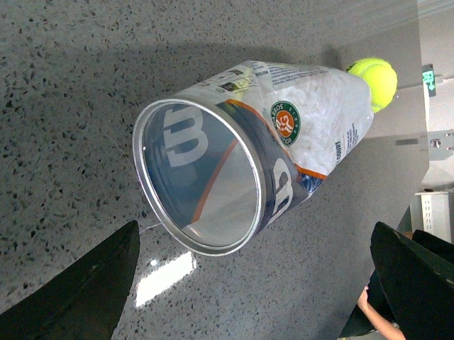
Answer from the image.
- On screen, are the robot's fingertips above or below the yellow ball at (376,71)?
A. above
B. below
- B.
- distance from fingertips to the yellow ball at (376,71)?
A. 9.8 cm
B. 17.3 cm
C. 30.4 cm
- C.
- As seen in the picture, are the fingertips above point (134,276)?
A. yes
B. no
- A.
